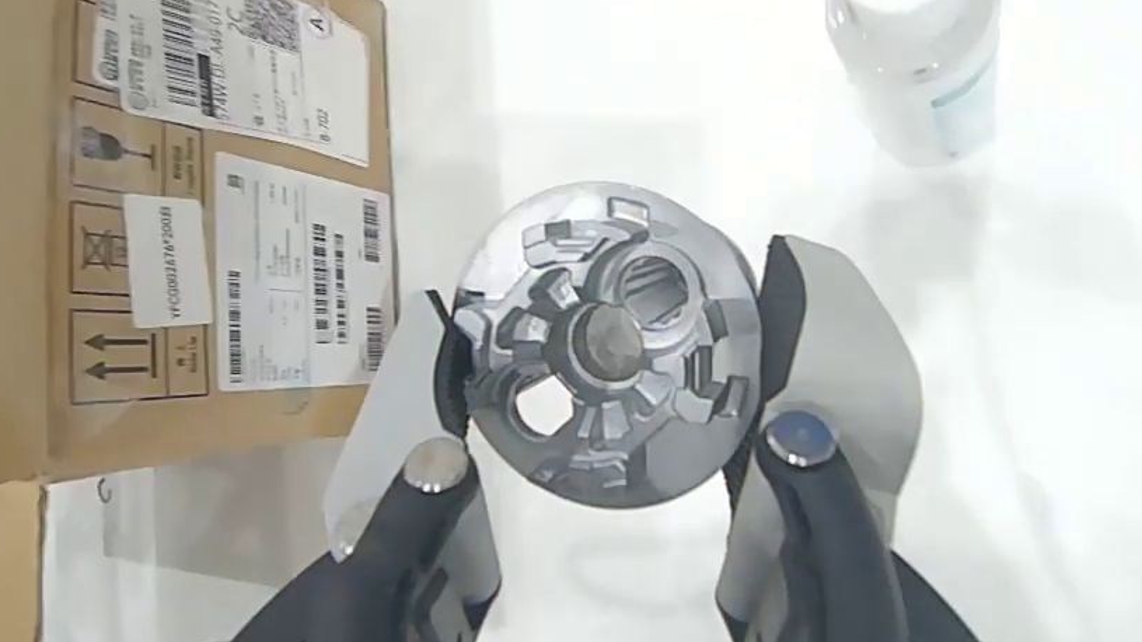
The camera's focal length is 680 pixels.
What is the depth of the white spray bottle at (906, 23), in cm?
16.2
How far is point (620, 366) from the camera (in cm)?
11.0
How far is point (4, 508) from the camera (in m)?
0.219
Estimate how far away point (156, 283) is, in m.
0.253
